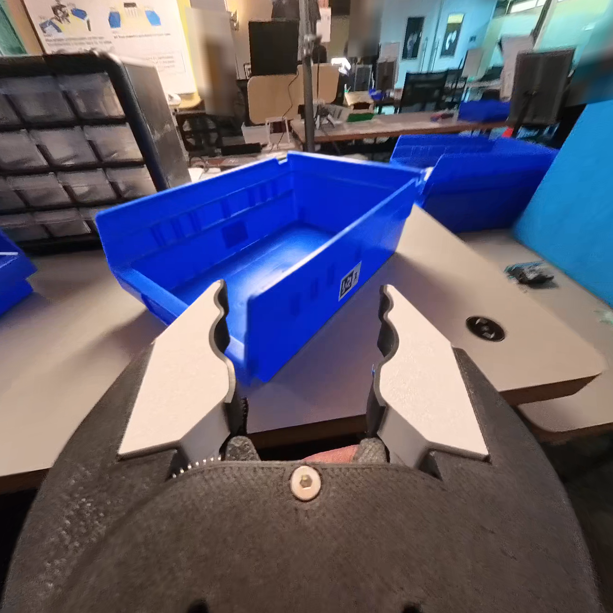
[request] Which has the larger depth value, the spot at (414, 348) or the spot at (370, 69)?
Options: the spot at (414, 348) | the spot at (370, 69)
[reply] the spot at (370, 69)
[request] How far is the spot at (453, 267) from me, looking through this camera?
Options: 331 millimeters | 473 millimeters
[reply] 331 millimeters
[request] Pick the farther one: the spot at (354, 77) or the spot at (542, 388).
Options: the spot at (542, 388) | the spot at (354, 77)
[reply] the spot at (354, 77)
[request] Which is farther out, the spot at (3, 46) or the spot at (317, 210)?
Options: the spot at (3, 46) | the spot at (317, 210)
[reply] the spot at (3, 46)
